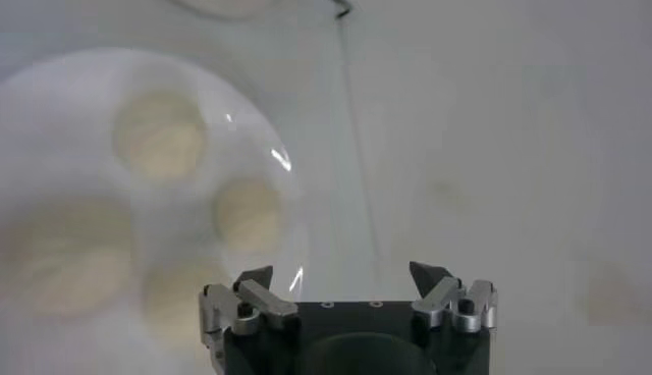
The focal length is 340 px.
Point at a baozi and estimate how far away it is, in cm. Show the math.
Location: (250, 214)
Endpoints: (247, 179), (247, 250)
Span in the image = 250 - 179 = 71 px
True span: about 7.9 cm
Depth = focal length * true span / span in the image = 340 * 7.9 / 71 = 37.8 cm
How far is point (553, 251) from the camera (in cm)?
44.2
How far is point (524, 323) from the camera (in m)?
0.465
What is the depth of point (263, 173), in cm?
39.9
